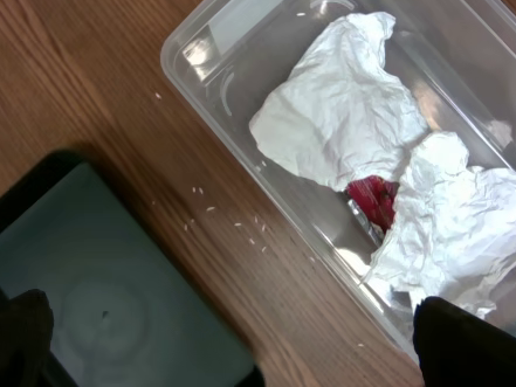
the red sachet side relative to gripper (left/right) = Right
the white napkin seen at column 339, row 125 side relative to gripper (left/right) = Right
depth at the white napkin seen at column 339, row 125 = 31 cm
